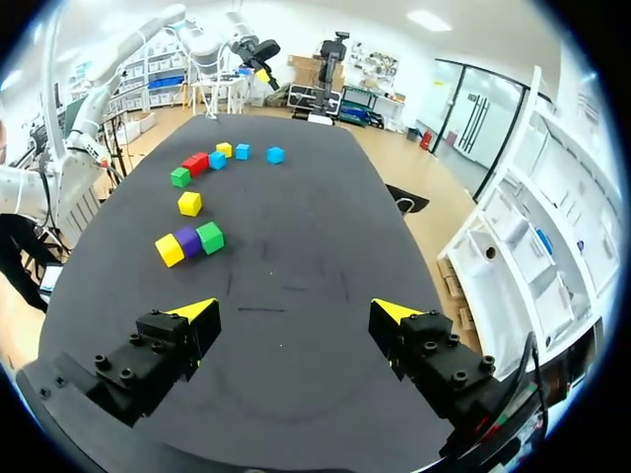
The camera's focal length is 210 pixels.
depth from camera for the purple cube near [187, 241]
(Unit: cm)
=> ~25.8 cm
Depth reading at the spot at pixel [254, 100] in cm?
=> ~354.9 cm
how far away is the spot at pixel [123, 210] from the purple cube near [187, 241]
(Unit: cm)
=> ~21.3 cm
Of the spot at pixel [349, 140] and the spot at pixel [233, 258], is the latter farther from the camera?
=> no
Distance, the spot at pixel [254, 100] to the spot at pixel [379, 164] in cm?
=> ~281.7 cm
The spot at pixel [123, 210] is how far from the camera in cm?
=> ~30.5 cm
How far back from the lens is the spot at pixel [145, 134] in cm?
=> ~224.3 cm
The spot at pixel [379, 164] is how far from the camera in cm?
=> ~253.1 cm
